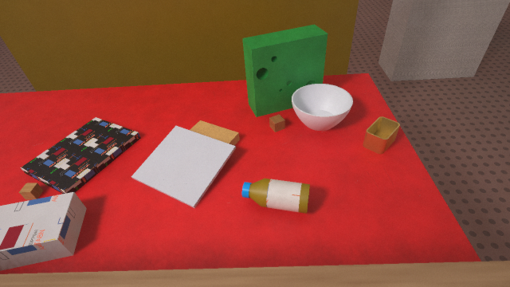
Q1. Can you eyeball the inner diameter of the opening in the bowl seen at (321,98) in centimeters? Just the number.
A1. 14.0

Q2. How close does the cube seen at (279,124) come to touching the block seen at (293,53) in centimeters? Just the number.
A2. 4.8

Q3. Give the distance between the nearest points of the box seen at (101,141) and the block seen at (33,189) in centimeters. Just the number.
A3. 1.2

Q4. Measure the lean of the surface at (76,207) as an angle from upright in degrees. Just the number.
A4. 0

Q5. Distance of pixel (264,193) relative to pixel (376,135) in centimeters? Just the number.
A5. 34.0

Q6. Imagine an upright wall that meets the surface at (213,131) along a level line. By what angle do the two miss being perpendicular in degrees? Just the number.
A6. 0

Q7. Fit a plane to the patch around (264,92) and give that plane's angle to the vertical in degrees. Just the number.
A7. 0

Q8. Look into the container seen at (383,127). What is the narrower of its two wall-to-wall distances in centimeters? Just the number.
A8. 4.4

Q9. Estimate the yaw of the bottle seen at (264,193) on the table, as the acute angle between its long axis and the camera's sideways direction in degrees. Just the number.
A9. 13

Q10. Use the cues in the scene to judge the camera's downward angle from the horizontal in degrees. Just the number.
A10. 41

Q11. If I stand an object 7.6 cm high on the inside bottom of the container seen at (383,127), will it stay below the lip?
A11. no

